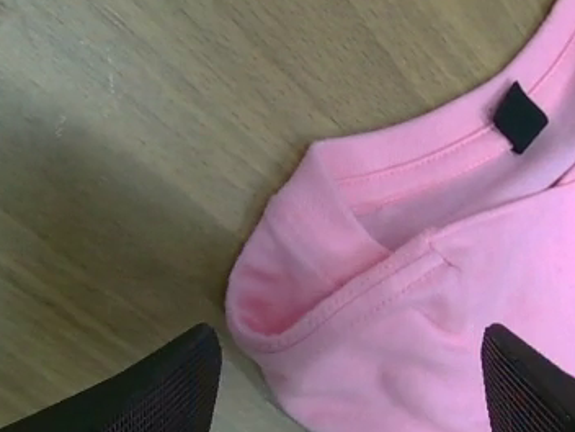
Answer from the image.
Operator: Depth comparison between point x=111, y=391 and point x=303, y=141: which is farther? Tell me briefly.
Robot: Looks like point x=303, y=141.
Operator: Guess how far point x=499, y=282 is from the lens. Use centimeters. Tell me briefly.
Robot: About 19.6 centimetres from the camera.
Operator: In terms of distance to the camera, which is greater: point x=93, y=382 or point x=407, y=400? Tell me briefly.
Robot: point x=407, y=400
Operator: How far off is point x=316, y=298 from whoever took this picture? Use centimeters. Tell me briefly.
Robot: About 17.8 centimetres from the camera.
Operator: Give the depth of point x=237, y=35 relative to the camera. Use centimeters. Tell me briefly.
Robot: Point x=237, y=35 sits about 17.4 centimetres away.
